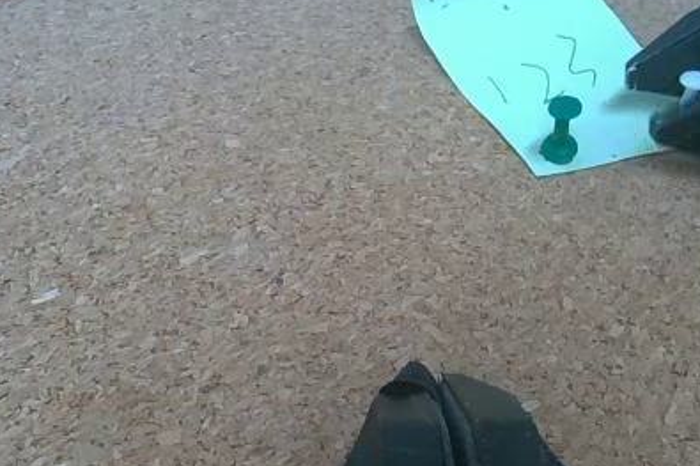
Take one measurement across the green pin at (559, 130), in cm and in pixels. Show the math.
Physical size ≈ 1.5 cm
Opposite edges: (556, 164), (564, 97)
Apparent size = √((564 − 556)² + (164 − 97)²) = 67 px
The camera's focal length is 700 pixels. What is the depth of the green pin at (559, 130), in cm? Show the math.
Distance from the camera = focal length × physical size / apparent size = 700 × 1.5 / 67 = 15.7 cm
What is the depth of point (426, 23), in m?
0.190
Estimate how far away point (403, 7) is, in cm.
19.6
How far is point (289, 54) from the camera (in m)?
0.175
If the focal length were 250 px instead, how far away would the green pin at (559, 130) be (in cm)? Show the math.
Distance from the camera = focal length × physical size / apparent size = 250 × 1.5 / 67 = 5.6 cm
